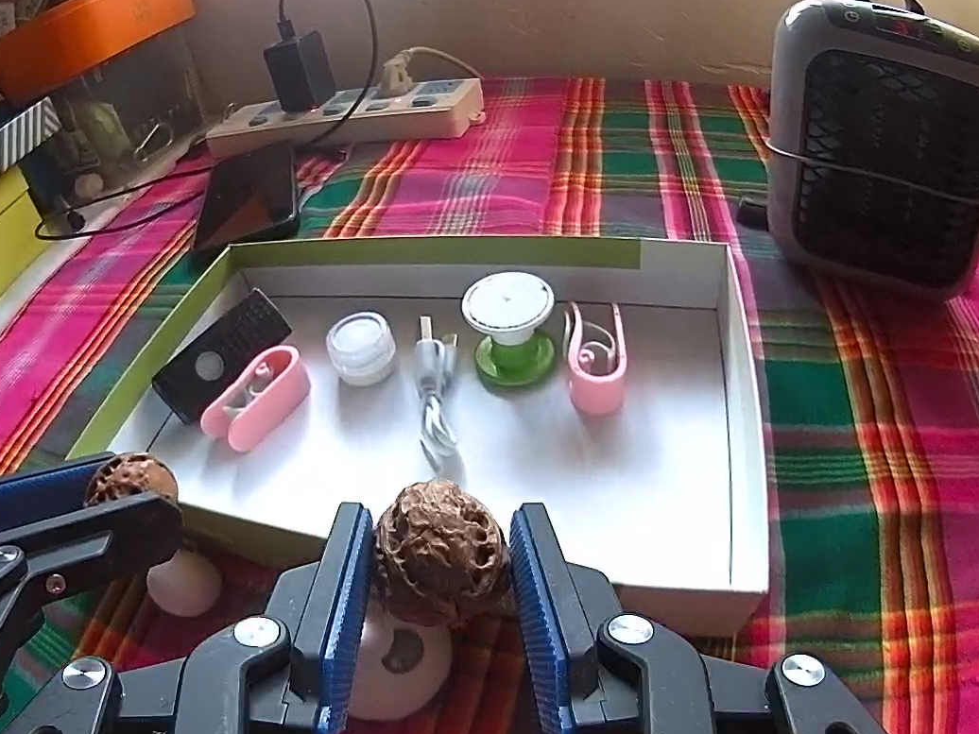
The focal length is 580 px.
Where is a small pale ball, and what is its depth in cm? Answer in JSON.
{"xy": [400, 658], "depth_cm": 14.2}
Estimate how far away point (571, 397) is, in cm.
21.4
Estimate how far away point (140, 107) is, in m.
0.528
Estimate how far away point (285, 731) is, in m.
0.064
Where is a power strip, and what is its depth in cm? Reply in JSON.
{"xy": [437, 109], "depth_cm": 40.3}
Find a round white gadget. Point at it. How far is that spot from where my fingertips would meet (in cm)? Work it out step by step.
Where the fingertips would meet: at (440, 535), depth ~ 12.9 cm
Round white gadget: at (363, 351), depth ~ 23.1 cm
Ahead = object depth - fingertip depth = 23.1 - 12.9 = 10.2 cm
Right of the fingertips ~ -3.0 cm
Down from the fingertips ~ -4.6 cm
Distance = sqrt(ahead**2 + right**2 + down**2) = sqrt(10.2**2 + (-3.0)**2 + (-4.6)**2) = 11.6 cm
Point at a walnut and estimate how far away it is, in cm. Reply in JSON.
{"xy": [441, 556], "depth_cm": 10.4}
